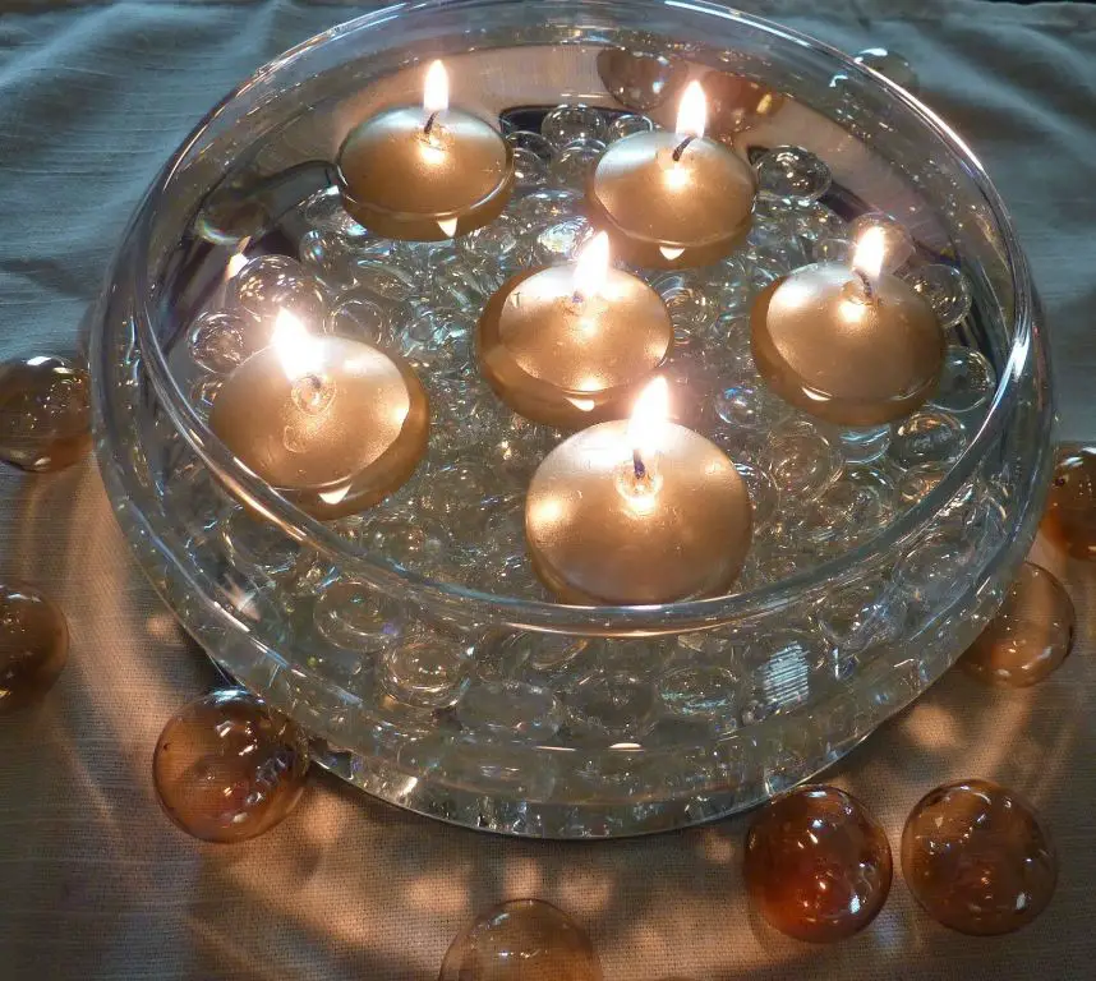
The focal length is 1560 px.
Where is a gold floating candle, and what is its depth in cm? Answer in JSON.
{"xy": [638, 511], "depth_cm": 30.1}
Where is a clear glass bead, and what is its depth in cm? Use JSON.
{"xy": [510, 710], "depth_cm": 30.3}
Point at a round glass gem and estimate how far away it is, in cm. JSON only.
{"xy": [229, 767], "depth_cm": 30.1}
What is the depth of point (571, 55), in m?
0.420
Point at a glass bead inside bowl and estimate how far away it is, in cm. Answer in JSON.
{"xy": [792, 175], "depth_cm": 39.9}
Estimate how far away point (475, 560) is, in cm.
32.7
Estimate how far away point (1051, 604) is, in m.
0.335
